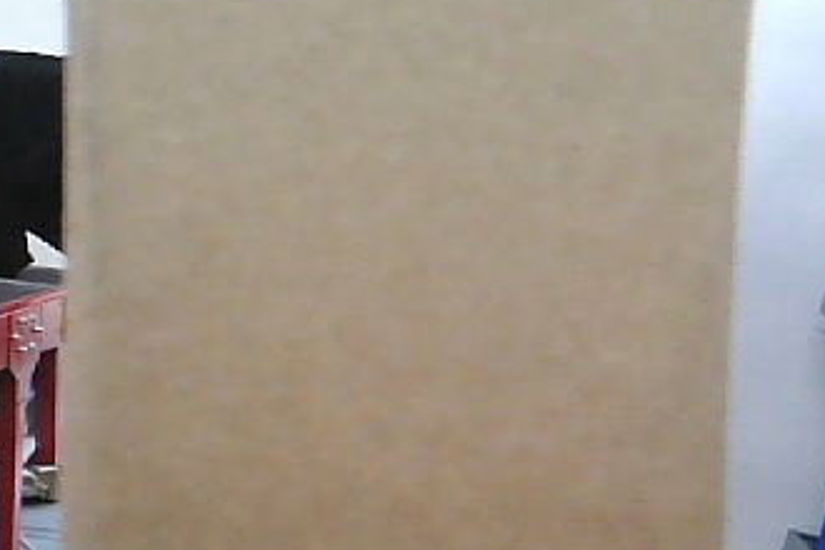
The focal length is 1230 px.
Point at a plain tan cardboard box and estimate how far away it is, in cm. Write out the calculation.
Pixel: (406, 426)
Opposite edges: (67, 418), (727, 425)
Size in pixels = √((727 - 67)² + (425 - 418)²) = 660 px
Physical size ≈ 4.3 cm
Distance from the camera = focal length · physical size / size in pixels = 1230 · 4.3 / 660 = 8.0 cm
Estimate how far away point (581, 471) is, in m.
0.081
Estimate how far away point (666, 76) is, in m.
0.080
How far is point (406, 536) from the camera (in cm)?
8.1
